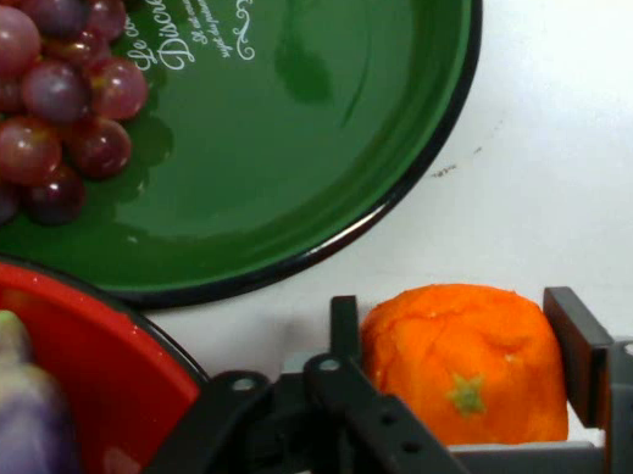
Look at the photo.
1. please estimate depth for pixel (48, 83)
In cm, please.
22.6 centimetres
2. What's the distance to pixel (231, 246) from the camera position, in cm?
24.6 centimetres
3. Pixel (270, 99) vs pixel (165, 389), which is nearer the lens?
pixel (165, 389)
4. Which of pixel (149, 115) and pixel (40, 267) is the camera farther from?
pixel (149, 115)
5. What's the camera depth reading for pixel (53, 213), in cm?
24.5 centimetres
